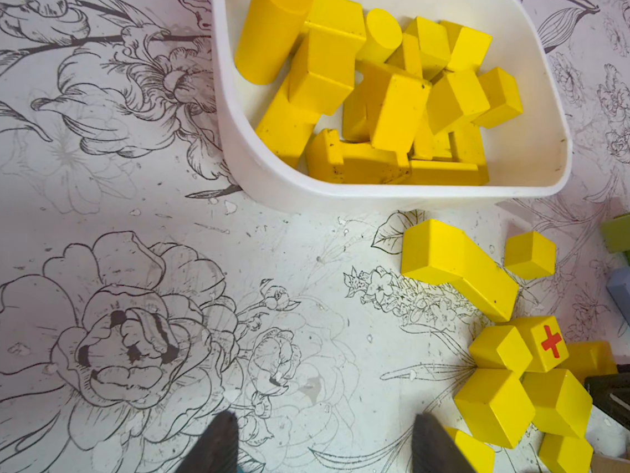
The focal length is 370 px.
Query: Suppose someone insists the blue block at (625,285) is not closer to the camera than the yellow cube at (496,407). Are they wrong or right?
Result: Right
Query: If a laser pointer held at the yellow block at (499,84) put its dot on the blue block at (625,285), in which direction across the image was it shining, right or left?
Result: Right
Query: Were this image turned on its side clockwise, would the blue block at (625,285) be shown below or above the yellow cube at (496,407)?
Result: Below
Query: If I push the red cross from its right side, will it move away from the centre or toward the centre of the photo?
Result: Toward the centre
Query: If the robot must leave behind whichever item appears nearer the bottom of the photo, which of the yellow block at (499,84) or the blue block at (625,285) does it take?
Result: The yellow block
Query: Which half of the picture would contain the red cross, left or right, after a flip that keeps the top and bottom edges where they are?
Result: Left
